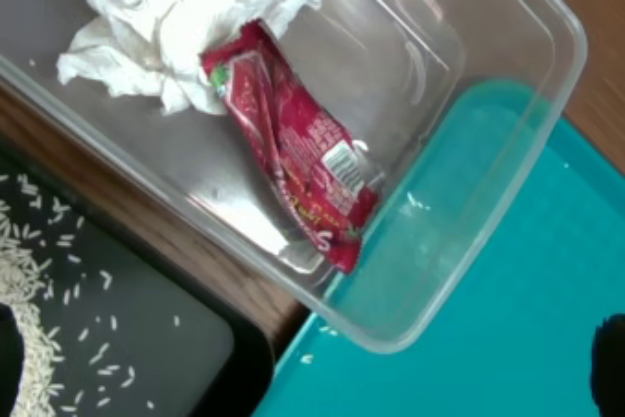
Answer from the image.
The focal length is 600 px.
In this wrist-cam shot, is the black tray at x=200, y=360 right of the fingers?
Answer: Nope
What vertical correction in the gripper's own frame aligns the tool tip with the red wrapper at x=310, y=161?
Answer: Down by 3.3 in
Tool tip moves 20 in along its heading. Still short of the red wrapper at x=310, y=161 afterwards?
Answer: Nope
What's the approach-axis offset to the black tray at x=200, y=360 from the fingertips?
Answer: 6.2 in
